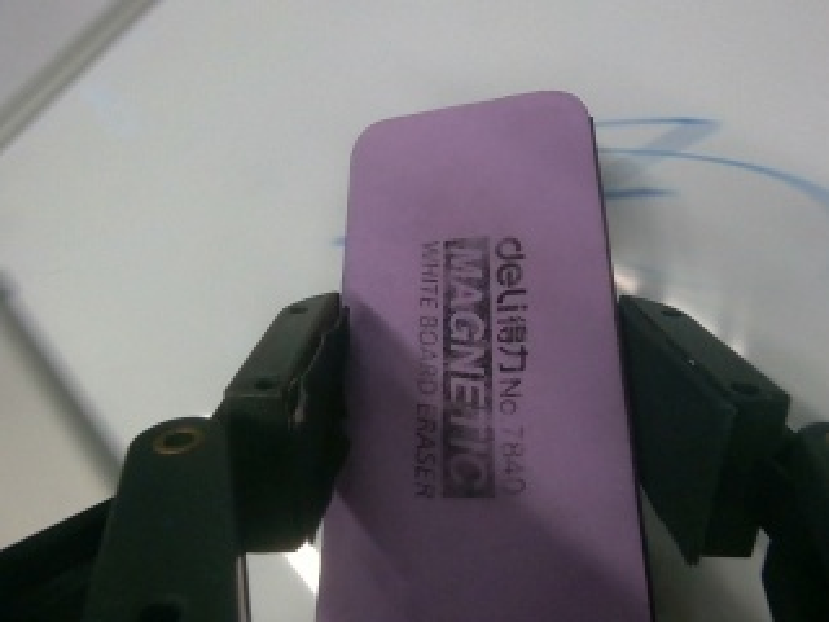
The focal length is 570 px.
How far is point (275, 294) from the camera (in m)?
0.149
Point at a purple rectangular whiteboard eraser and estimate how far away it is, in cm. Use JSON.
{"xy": [480, 524], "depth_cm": 7.8}
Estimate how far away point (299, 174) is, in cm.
16.2
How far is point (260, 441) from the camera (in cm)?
6.9
